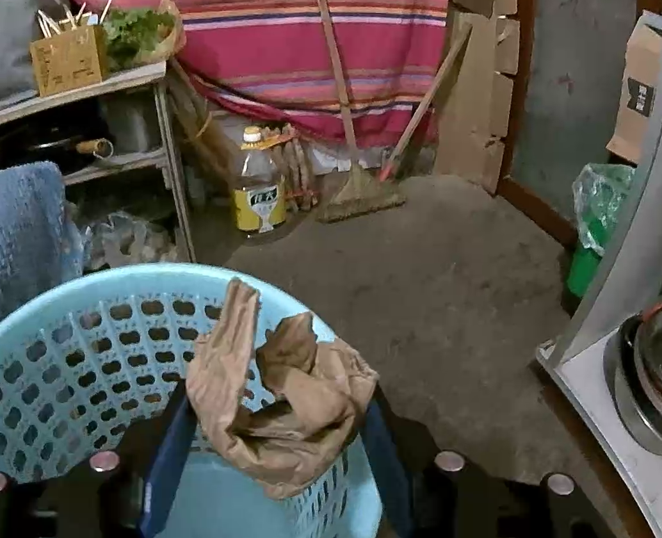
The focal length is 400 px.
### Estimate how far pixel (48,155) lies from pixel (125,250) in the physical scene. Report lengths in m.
0.346m.

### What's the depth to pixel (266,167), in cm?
106.6cm.

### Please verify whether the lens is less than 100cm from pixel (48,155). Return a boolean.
True

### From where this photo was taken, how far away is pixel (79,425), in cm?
25.0cm.

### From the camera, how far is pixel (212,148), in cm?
106.6cm.

